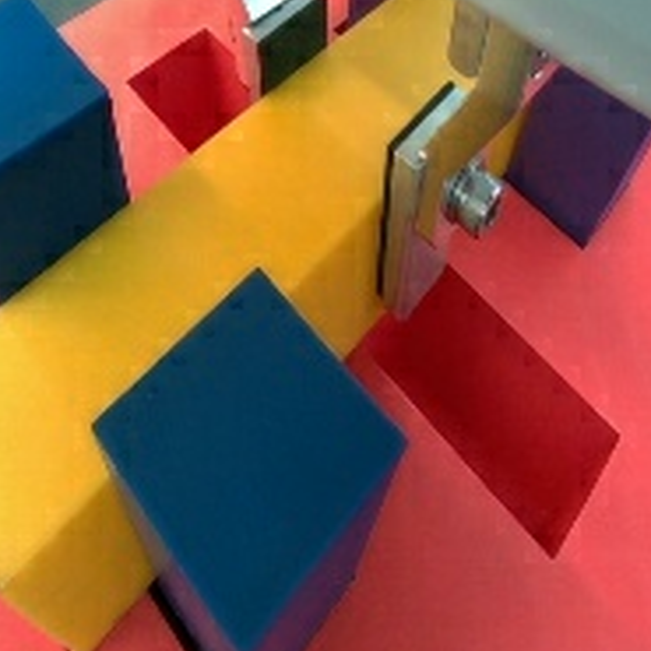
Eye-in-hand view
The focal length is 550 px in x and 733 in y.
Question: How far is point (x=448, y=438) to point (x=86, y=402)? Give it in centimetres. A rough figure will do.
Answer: 13

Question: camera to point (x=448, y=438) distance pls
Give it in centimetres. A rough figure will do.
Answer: 19

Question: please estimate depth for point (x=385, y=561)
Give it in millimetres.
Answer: 122

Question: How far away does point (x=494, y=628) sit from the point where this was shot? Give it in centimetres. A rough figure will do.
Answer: 12

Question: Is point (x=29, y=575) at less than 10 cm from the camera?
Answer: yep

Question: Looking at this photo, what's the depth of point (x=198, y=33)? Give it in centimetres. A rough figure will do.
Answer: 19

